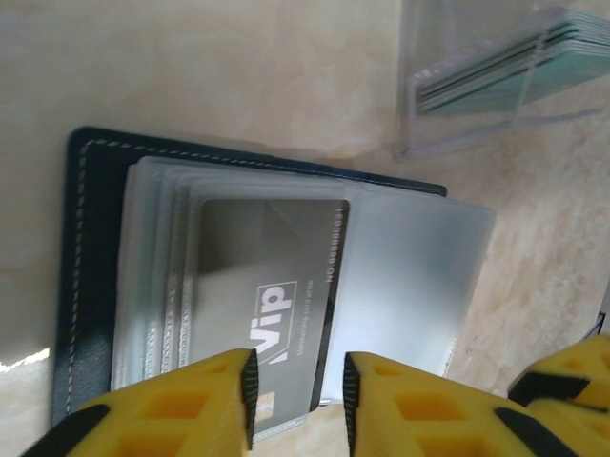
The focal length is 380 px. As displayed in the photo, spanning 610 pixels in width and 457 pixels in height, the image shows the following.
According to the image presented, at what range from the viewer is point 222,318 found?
0.11m

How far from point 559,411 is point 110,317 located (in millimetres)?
121

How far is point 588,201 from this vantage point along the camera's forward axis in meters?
0.37

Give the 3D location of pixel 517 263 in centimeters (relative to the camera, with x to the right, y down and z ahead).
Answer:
(17.1, 2.5, 29.1)

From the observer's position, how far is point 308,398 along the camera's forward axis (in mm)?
144

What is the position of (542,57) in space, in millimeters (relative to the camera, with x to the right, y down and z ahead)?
(76, -55, 116)

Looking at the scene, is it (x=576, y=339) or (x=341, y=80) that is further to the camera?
(x=576, y=339)

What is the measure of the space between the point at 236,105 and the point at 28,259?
0.07 metres

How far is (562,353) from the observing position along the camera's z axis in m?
0.12

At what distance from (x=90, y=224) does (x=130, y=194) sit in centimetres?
1.2

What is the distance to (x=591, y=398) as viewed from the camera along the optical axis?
0.11 metres

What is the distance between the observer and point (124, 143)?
0.304ft

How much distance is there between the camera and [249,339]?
12.0cm

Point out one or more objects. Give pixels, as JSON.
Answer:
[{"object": "clear sleeve", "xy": [410, 276]}]

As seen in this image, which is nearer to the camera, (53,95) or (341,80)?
(53,95)

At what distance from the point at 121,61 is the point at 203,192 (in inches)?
1.45

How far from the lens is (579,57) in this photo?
0.12 meters

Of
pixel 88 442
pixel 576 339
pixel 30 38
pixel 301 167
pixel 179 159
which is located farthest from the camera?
pixel 576 339
